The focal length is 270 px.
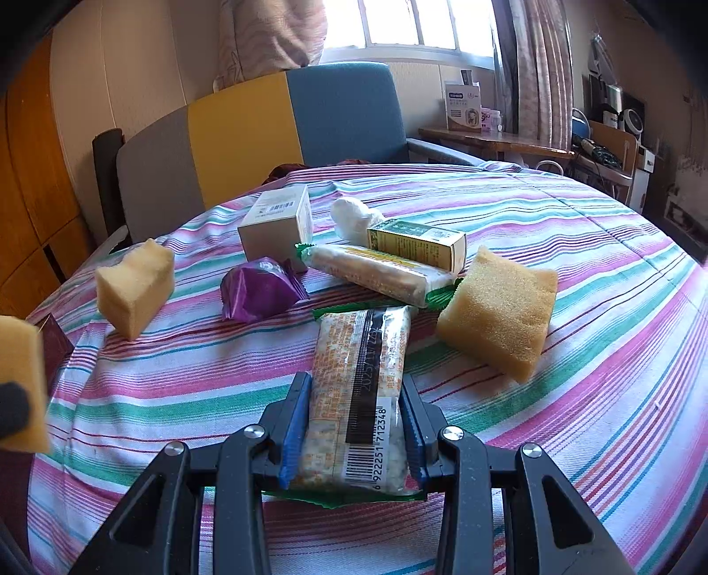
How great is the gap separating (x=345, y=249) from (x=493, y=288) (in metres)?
0.104

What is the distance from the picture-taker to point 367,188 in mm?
372

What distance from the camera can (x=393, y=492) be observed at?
7.6cm

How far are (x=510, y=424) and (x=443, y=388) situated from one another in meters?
0.038

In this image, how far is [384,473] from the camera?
79 millimetres

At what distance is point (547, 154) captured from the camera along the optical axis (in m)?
0.684

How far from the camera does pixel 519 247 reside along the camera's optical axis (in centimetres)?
21.6

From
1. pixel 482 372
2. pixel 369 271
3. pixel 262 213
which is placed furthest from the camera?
pixel 262 213

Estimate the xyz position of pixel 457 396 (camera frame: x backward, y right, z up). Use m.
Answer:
(-0.119, 0.050, -0.041)

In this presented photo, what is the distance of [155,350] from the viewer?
0.166 meters

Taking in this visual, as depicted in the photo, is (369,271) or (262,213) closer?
(369,271)

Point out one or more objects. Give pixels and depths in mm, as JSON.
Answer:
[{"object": "snack packet", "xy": [359, 394], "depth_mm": 101}]

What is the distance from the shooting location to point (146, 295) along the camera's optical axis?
17.4cm

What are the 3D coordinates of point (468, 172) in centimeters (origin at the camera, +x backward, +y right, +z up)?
(-42.2, 21.3, 25.2)

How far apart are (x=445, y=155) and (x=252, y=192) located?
0.519m

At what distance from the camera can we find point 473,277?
133 mm

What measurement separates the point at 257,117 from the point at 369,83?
0.405 metres

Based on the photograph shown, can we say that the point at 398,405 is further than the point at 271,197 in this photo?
No
